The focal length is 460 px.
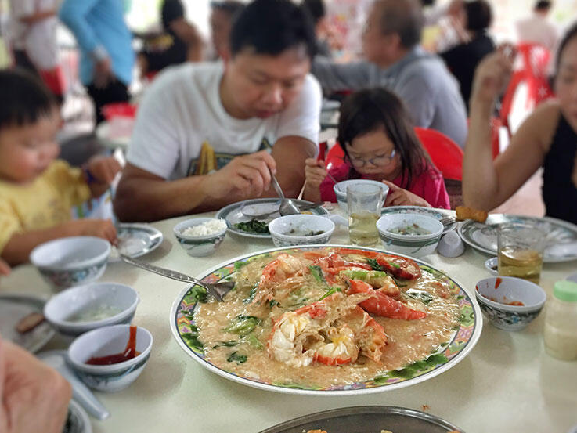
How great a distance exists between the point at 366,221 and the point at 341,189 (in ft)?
0.31

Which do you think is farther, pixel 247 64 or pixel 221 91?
pixel 221 91

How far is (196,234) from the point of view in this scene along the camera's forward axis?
1055 mm

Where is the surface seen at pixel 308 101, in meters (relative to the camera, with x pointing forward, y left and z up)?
(1.05, -0.04, 0.26)

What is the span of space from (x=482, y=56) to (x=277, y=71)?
374 millimetres

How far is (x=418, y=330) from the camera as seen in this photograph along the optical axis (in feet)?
2.45

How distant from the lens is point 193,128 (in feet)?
3.87

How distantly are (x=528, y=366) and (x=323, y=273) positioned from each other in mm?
356

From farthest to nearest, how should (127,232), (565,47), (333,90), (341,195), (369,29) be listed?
(333,90) → (369,29) → (341,195) → (127,232) → (565,47)

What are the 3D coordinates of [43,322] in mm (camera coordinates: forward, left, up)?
(522, 272, -118)

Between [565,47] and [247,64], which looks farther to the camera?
[247,64]

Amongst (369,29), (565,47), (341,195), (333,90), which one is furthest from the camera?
(333,90)

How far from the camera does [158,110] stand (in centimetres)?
97

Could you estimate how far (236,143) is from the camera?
1101 mm

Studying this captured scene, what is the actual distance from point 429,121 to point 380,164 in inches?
17.8

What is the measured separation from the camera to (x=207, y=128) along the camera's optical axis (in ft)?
3.82

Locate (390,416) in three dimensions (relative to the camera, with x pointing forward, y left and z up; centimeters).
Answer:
(58, -13, -25)

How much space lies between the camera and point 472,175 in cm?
77

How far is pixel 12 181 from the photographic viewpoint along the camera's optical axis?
0.43m

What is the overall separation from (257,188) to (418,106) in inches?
27.7

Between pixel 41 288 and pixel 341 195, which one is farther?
pixel 341 195

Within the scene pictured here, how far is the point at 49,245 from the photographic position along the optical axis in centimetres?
51

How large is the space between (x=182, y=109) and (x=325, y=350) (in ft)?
2.46
